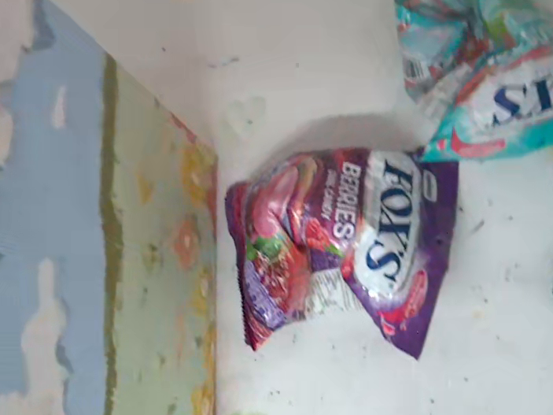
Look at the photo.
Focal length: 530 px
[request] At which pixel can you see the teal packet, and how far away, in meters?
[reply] [511, 94], 0.274m
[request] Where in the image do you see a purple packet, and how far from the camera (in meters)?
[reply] [341, 242], 0.292m
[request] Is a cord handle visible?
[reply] No
